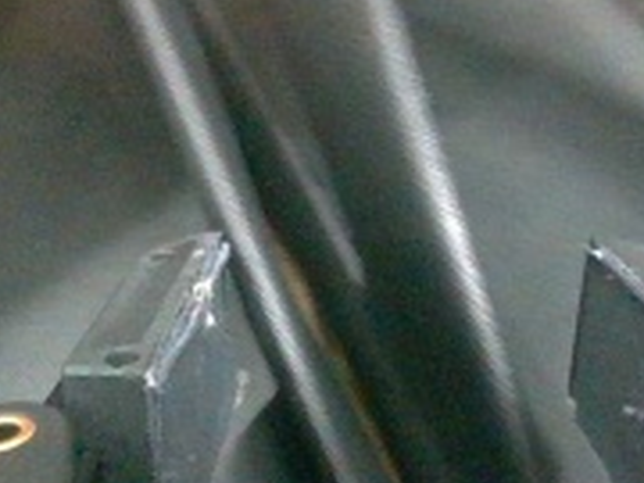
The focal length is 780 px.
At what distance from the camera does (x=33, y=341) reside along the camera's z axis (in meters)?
0.148

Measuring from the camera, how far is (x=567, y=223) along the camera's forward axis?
166 millimetres

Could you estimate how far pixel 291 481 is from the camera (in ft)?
0.400

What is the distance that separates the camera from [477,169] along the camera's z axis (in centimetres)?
17.3

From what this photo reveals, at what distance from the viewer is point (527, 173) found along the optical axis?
0.173 m

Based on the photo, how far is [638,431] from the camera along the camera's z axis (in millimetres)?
85

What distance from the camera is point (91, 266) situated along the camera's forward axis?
160 millimetres

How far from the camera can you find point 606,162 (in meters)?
0.173

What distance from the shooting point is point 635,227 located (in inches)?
6.48
